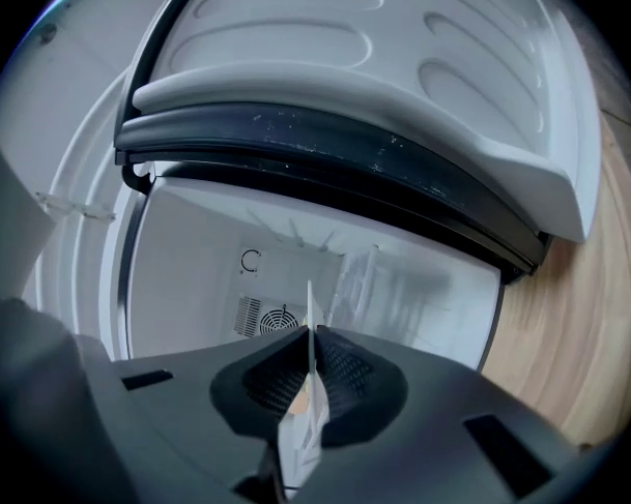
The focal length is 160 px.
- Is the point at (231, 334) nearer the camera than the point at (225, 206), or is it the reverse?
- the point at (225, 206)
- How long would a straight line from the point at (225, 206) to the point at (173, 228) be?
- approximately 7.4 centimeters
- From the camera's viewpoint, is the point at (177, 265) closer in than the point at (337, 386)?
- no
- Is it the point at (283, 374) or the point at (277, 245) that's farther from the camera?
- the point at (277, 245)
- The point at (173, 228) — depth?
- approximately 14.1 centimeters
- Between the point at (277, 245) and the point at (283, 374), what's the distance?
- approximately 26.3 centimeters
